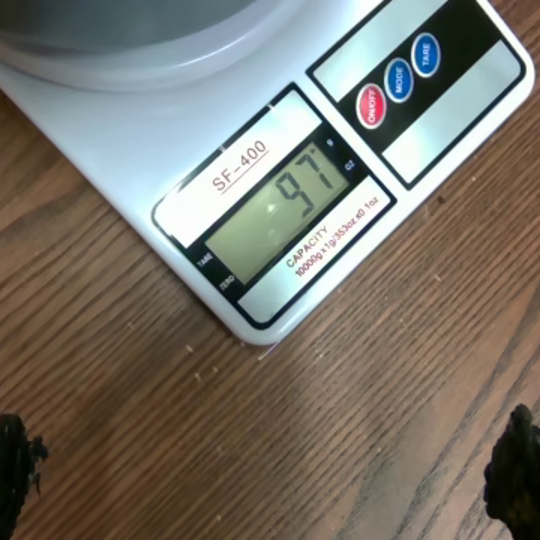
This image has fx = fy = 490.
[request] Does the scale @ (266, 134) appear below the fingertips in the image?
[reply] no
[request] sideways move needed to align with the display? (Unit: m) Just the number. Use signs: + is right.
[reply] 0.009
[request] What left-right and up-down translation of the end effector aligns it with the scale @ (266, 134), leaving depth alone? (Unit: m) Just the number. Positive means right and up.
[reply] (-0.001, 0.041)
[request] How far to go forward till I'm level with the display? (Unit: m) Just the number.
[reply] 0.092
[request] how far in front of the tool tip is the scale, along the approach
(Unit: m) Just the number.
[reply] 0.099
